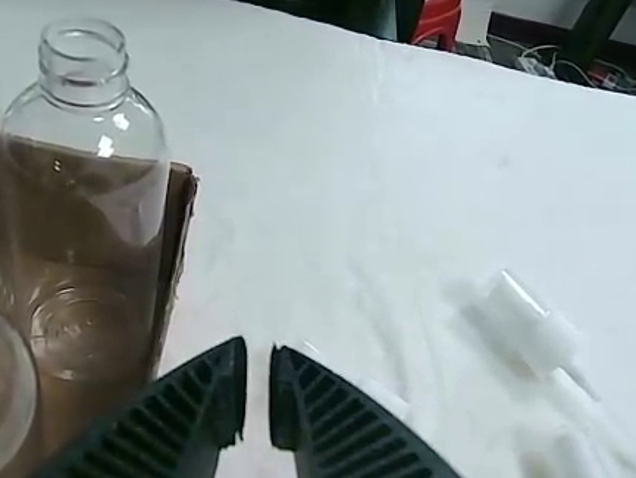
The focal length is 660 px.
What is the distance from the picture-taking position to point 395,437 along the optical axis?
0.344 ft

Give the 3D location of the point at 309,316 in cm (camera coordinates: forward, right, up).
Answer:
(25.0, -0.3, -3.0)

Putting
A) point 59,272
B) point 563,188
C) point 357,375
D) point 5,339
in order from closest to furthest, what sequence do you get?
point 5,339 → point 59,272 → point 357,375 → point 563,188

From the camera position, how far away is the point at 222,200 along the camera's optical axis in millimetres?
282

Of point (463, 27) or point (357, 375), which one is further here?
point (463, 27)

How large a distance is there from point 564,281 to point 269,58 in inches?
7.58

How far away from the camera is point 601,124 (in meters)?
0.404

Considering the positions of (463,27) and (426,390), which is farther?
(463,27)

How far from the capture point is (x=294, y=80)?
0.358 metres

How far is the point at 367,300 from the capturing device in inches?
10.36

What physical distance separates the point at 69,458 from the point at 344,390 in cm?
4.9

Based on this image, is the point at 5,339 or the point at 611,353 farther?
the point at 611,353

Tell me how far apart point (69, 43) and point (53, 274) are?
0.219 ft

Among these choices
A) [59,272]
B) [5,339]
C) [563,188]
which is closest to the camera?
[5,339]

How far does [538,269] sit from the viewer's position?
0.988 ft

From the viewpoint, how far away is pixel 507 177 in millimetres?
345

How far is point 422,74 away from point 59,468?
0.343m

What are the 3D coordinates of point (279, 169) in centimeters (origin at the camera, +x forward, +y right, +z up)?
(30.5, -1.8, 3.2)

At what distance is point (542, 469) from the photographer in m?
0.229

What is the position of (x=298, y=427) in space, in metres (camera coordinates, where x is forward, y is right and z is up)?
(0.113, -0.003, -0.032)

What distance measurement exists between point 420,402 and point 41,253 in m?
0.138

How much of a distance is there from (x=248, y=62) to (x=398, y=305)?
16.9 centimetres

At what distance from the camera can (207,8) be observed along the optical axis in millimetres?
386
